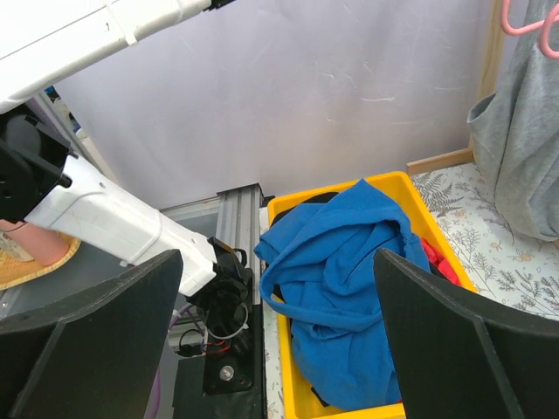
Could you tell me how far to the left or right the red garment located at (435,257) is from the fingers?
207mm to the right, more or less.
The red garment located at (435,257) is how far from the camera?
I'd estimate 454mm.
